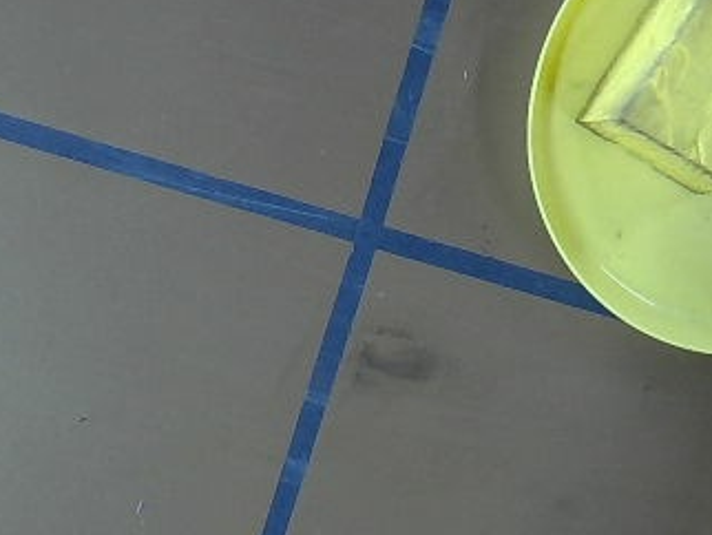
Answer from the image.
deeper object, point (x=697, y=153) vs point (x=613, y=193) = point (x=613, y=193)
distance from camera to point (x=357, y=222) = 42.4 centimetres
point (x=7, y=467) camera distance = 42.5 centimetres
